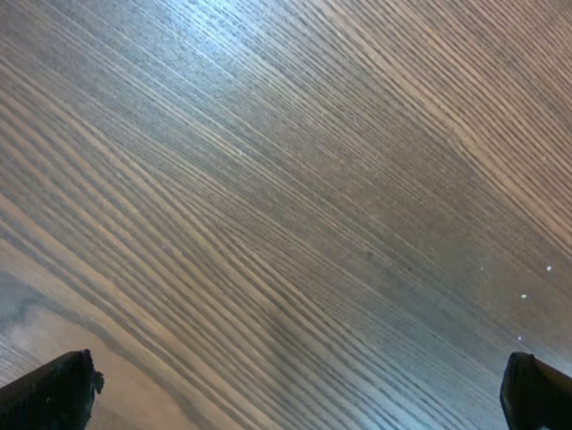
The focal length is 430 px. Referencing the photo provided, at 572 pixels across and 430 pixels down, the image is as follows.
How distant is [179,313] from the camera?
27.2cm

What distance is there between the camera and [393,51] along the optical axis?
0.748 feet

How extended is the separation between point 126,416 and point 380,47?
0.939ft

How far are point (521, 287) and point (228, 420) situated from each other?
210mm

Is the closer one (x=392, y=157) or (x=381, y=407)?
(x=392, y=157)

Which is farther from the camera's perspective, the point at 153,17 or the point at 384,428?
the point at 384,428

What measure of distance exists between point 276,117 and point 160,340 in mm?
160

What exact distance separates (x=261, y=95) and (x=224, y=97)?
0.021m

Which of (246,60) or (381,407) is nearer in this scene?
(246,60)

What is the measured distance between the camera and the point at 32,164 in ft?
0.838

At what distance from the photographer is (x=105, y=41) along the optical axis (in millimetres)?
237

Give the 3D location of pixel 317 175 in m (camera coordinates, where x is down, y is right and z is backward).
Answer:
(-0.023, 0.018, -0.246)

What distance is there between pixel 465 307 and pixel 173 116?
20.9cm

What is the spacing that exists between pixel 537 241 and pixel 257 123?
17.9 cm

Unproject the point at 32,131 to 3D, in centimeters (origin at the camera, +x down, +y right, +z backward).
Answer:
(-4.8, -14.7, -25.1)

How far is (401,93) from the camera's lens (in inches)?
9.15

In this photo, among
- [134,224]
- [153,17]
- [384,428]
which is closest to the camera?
[153,17]

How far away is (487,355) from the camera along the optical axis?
0.265 m

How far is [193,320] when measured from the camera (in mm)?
272

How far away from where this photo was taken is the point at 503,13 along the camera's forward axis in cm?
22.0

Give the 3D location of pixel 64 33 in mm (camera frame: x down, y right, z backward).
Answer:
(-99, -121, -237)

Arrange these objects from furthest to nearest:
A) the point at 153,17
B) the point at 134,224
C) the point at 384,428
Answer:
the point at 384,428, the point at 134,224, the point at 153,17

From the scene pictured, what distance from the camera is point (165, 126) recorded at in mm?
245
